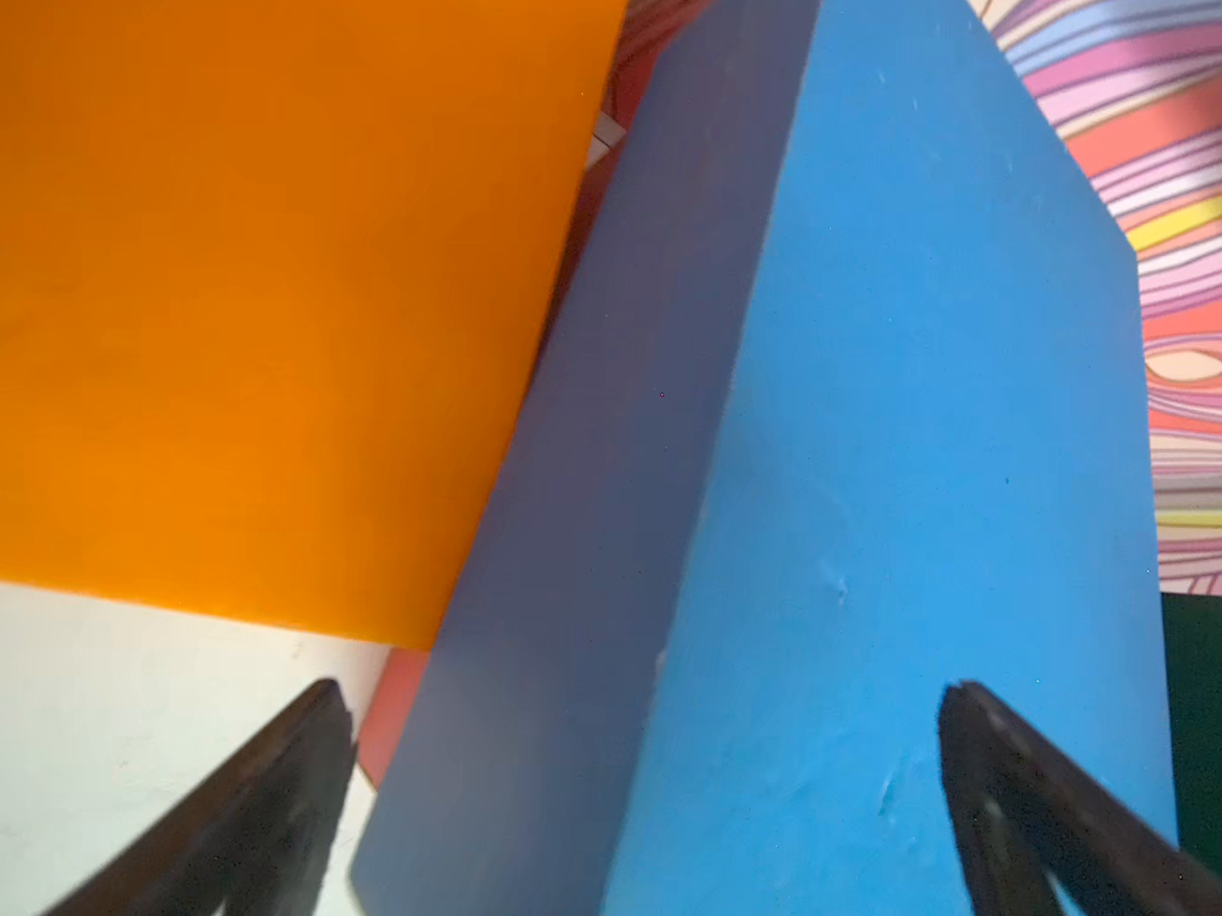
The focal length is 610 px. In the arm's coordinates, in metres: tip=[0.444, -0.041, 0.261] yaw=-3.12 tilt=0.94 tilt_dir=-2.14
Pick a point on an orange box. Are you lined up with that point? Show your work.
Orange box: at (183, 97)
Spot straight below the gripper: (396, 630)
Error right in the picture ~ -0.078 m
Error up in the picture ~ 0.147 m
Picture right, in the arm's axes = (cos(yaw), sin(yaw)) = (cos(-3.12), sin(-3.12)) = (-1.000, -0.022)
Picture up, in the arm's axes = (-sin(yaw), cos(yaw)) = (0.022, -1.000)
Move = error right * picture right + error up * picture up = -0.078 * (-1.000, -0.022) + 0.147 * (0.022, -1.000) = (0.081, -0.145) m
New position = tip + move = (0.444, -0.041) + (0.081, -0.145) = (0.525, -0.186) m
Length of the move = sqrt(0.081**2 + (-0.145)**2) = 0.166 m
Lined up (within 0.02 m)? 0.166 >= 0.02, so no
